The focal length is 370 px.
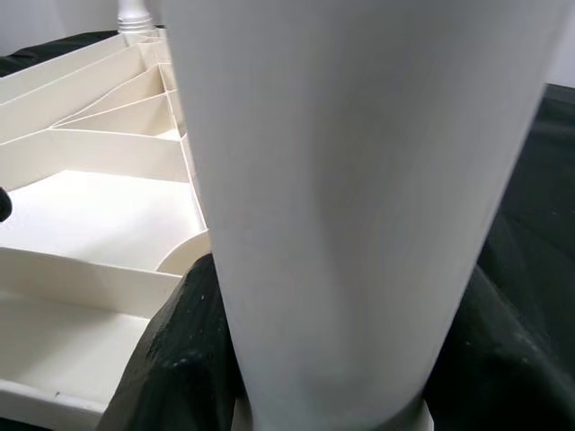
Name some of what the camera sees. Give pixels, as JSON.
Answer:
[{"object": "leg", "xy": [340, 180]}]

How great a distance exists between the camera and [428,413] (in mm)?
65

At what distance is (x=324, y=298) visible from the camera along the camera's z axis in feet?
0.17

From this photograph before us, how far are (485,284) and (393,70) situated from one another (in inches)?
1.49

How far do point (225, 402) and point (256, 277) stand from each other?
23 mm

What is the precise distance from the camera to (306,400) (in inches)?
2.29

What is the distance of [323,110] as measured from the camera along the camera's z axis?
49 millimetres

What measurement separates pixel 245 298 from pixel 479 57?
0.05 metres

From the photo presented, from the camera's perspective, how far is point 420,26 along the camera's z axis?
43 millimetres

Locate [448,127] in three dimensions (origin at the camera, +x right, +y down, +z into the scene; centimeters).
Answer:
(2.2, -1.1, 5.0)

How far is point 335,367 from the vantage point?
0.180 ft

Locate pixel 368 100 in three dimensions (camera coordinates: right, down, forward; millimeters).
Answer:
(11, -14, 48)

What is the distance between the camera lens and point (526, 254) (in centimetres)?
19.2

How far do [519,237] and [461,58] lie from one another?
194 millimetres

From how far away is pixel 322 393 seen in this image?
0.06 metres
